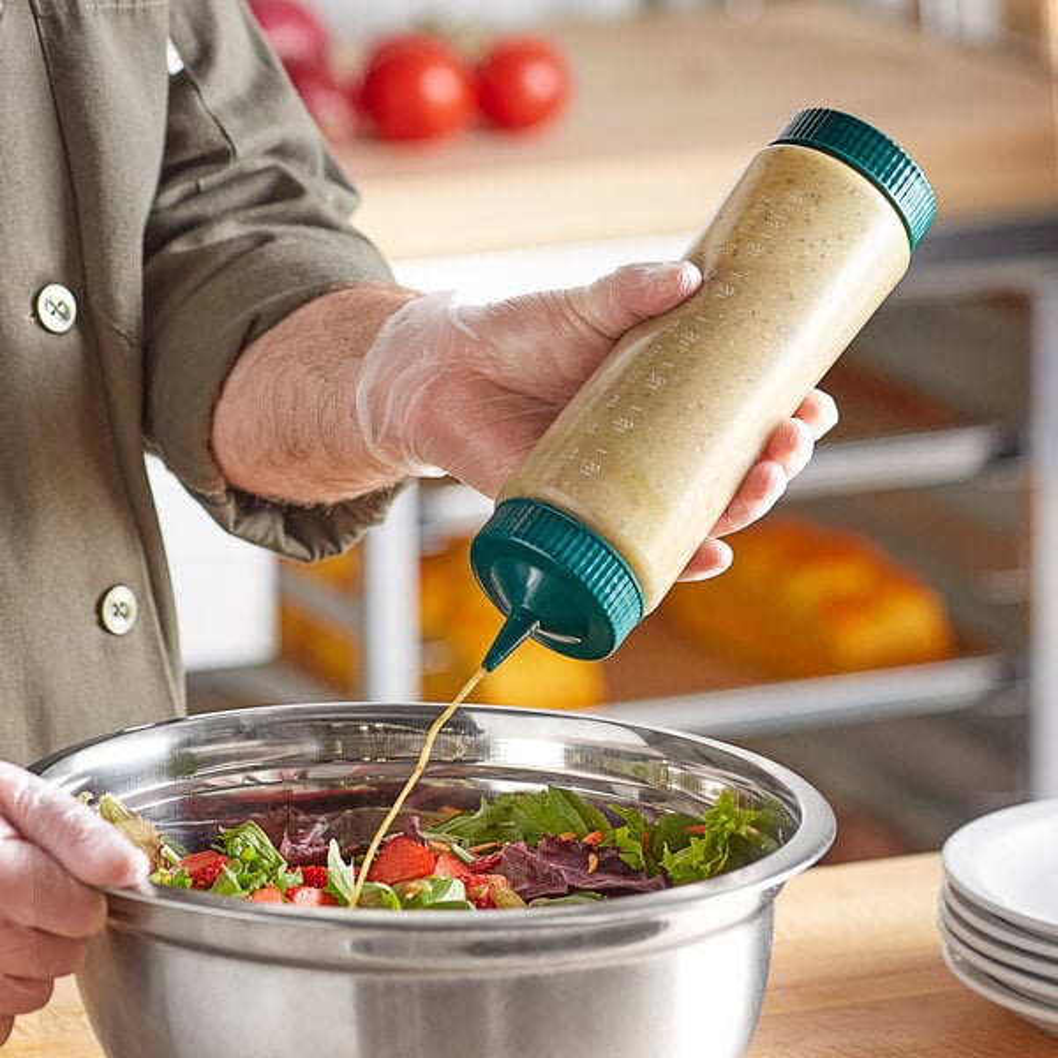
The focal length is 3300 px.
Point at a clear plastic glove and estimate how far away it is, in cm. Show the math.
Position in the image: (526, 385)
Opposite edges: (364, 364), (833, 424)
Apparent size = sqrt((833 - 364)^2 + (424 - 364)^2) = 473 px
Actual size: about 19.3 cm
Depth = focal length * actual size / apparent size = 3300 * 19.3 / 473 = 134.7 cm
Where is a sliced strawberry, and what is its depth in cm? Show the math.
Position in the image: (401, 861)
Opposite edges: (369, 870), (432, 854)
Apparent size = sqrt((432 - 369)^2 + (870 - 854)^2) = 65 px
Actual size: about 2.4 cm
Depth = focal length * actual size / apparent size = 3300 * 2.4 / 65 = 121.8 cm
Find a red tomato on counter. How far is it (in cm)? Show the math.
Position in the image: (417, 89)
Opposite edges: (362, 85), (473, 94)
Apparent size = sqrt((473 - 362)^2 + (94 - 85)^2) = 111 px
Actual size: about 8.0 cm
Depth = focal length * actual size / apparent size = 3300 * 8.0 / 111 = 237.8 cm
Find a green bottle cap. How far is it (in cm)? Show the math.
Position in the image: (554, 582)
Opposite edges: (484, 526), (623, 639)
Apparent size = sqrt((623 - 484)^2 + (639 - 526)^2) = 179 px
Actual size: about 6.2 cm
Depth = focal length * actual size / apparent size = 3300 * 6.2 / 179 = 114.3 cm
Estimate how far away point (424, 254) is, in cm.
223.0
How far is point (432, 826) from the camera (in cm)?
127.3
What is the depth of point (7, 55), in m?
1.464
